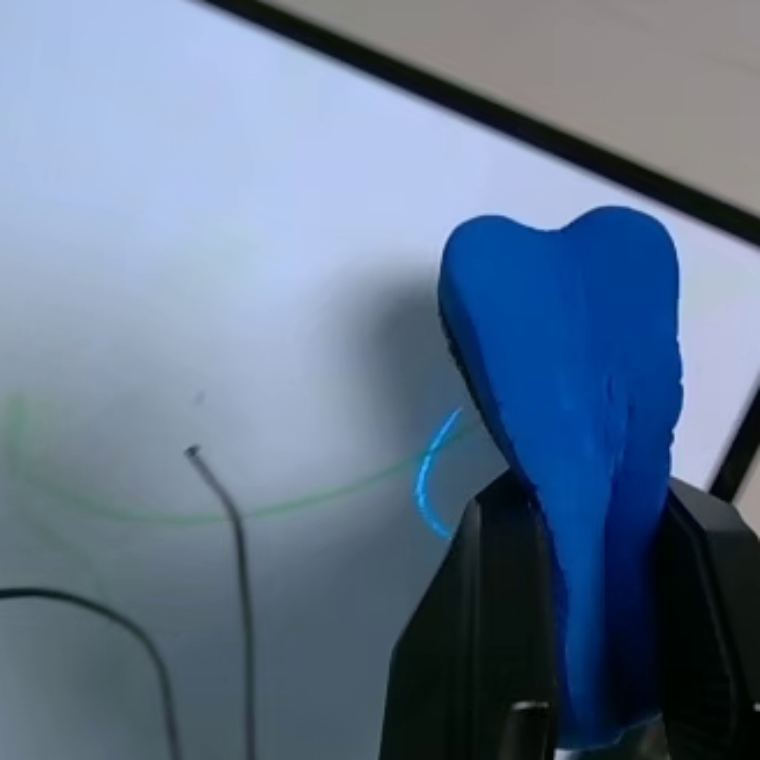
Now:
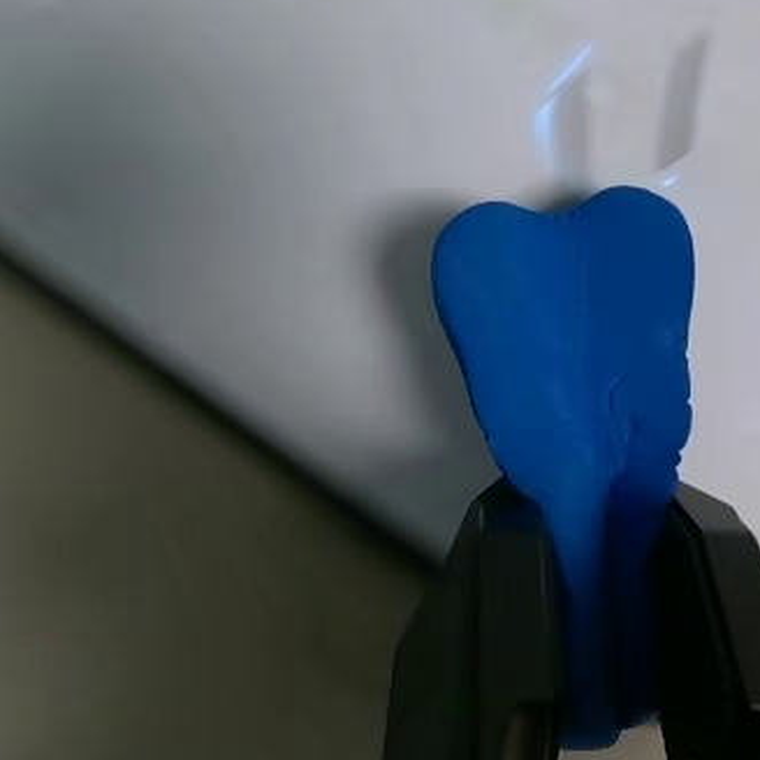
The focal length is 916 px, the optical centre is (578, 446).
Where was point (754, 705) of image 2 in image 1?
on the gripper
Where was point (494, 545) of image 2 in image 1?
on the gripper
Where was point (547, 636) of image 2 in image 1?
on the gripper
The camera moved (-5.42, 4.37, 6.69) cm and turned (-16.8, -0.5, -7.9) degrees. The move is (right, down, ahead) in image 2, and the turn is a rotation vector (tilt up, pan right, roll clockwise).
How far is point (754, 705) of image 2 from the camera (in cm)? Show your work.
Match in image 1: it moves with the camera, so can't triangulate
Depth by eye: about 8.8 cm
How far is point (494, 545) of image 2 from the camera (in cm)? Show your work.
Match in image 1: it moves with the camera, so can't triangulate
Depth by eye: about 10.8 cm
